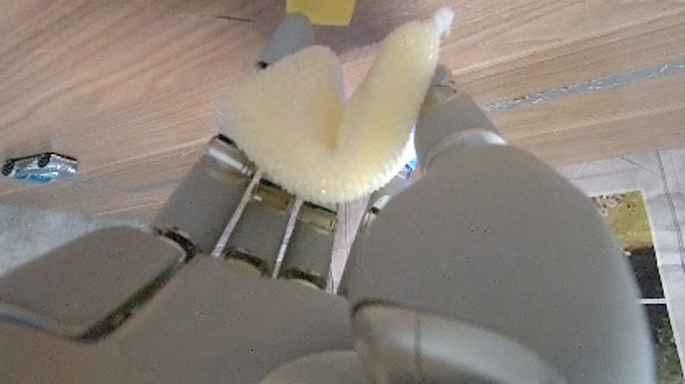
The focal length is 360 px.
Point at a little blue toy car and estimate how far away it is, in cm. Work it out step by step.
Pixel: (41, 166)
Endpoints: (3, 174), (77, 162)
Size in pixels = sqrt((77 - 3)^2 + (174 - 162)^2) = 75 px
Real size ≈ 7.2 cm
Depth = focal length * real size / size in pixels = 360 * 7.2 / 75 = 34.6 cm
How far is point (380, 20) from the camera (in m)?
0.193
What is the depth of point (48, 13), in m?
0.177
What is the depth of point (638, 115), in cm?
34.1
